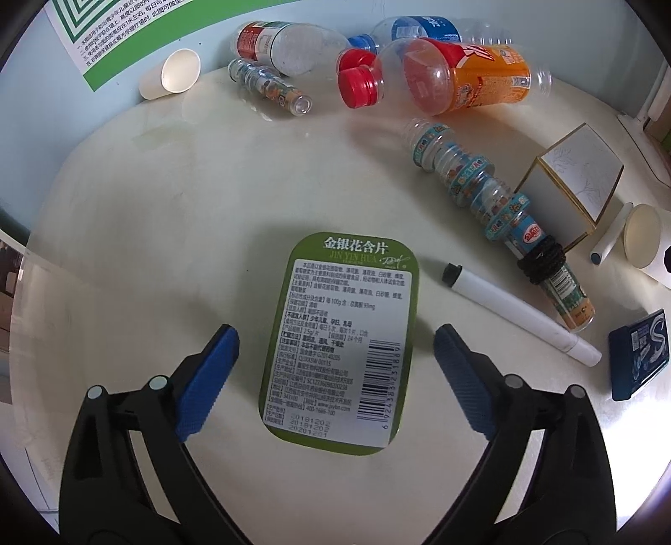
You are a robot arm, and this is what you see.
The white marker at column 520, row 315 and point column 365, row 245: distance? About 8.6 centimetres.
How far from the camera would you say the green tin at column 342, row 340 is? About 9.4 centimetres.
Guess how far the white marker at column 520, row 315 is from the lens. About 10.3 centimetres.
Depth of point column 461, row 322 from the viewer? About 11.2 centimetres.
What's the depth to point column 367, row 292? About 10.0 centimetres.
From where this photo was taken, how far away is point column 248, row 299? About 12.8 centimetres.
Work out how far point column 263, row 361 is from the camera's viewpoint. About 11.5 centimetres.
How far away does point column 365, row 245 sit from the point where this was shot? About 10.7 centimetres.
